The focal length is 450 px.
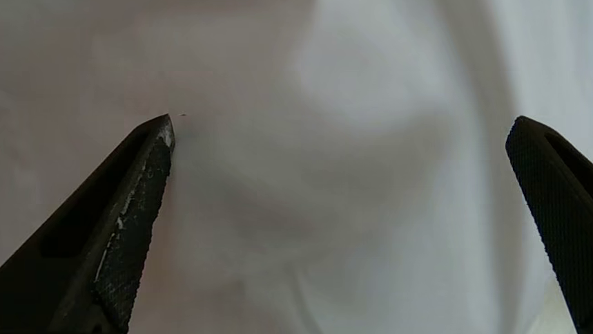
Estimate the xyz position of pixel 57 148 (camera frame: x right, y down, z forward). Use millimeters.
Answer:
(-84, -7, 158)

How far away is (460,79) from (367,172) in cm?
5.0

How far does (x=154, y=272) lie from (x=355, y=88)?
0.081 meters

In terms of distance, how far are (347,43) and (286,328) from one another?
0.085 meters

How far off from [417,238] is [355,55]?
5.9 cm

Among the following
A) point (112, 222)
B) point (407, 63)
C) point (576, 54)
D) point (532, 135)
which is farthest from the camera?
point (576, 54)

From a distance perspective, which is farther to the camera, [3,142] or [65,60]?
[3,142]

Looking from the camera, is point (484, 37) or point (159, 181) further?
point (484, 37)

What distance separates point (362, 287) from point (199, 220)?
0.171 feet

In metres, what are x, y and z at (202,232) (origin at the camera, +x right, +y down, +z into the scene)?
(-0.027, 0.019, 0.131)

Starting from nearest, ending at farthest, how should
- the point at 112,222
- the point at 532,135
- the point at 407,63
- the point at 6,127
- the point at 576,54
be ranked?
the point at 112,222
the point at 532,135
the point at 407,63
the point at 6,127
the point at 576,54

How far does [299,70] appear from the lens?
124 millimetres

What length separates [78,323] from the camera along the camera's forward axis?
0.235 feet

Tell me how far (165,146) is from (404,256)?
78 mm

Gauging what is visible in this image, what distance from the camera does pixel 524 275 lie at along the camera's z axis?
158mm

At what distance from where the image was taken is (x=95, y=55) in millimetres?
143

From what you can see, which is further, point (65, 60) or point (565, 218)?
point (65, 60)

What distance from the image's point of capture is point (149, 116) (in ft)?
0.447

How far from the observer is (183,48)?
129mm

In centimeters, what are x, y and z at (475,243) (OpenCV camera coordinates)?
(5.9, 2.5, 14.7)

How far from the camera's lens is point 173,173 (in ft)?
0.427

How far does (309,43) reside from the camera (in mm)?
124

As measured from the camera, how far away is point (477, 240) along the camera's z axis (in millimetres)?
147
